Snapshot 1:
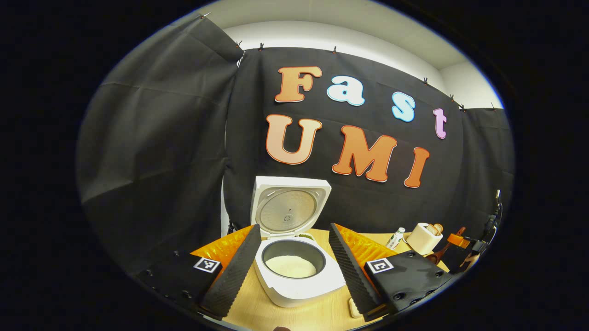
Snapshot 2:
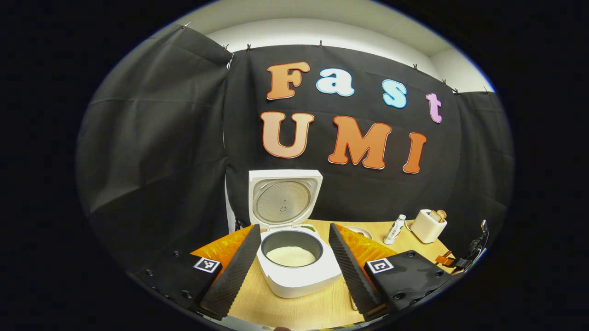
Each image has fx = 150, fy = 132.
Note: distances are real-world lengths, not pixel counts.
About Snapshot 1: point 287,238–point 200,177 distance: 0.552 m.
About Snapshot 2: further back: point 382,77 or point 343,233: Point 382,77.
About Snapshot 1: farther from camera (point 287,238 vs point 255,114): Point 255,114.
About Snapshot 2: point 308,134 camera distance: 0.784 m.
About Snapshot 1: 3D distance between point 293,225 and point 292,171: 0.412 m.
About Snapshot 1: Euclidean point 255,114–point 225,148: 0.295 m.
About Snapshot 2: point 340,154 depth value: 0.782 m.
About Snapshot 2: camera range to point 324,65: 0.685 m.
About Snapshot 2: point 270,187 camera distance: 0.384 m.
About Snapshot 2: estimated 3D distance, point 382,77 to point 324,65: 0.387 m.
